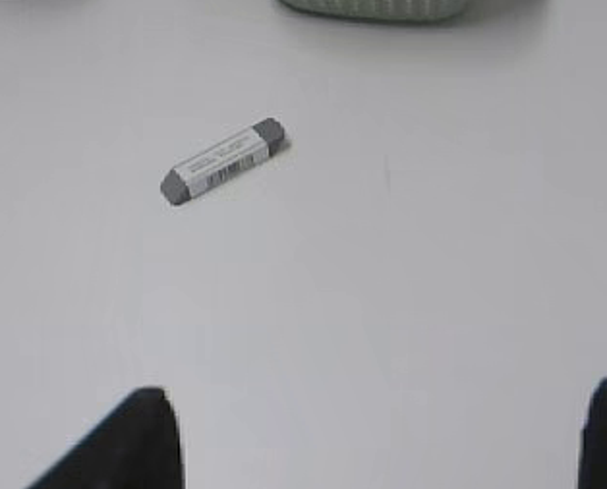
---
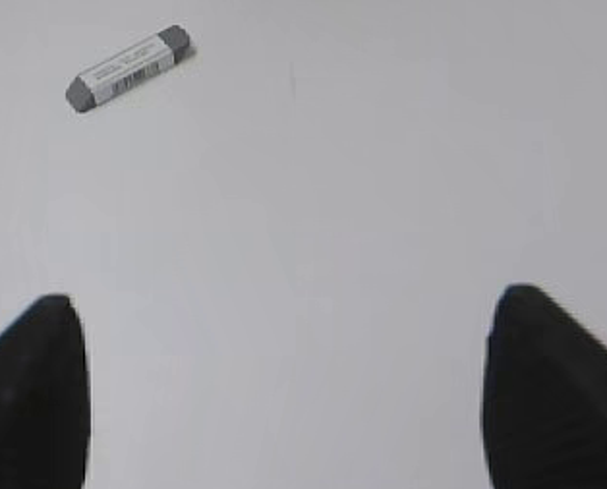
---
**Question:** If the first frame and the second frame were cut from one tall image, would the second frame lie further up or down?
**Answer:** down

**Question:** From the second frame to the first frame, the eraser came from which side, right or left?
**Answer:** left

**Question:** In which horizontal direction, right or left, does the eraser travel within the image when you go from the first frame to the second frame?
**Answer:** left

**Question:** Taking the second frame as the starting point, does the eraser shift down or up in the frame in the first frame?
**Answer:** down

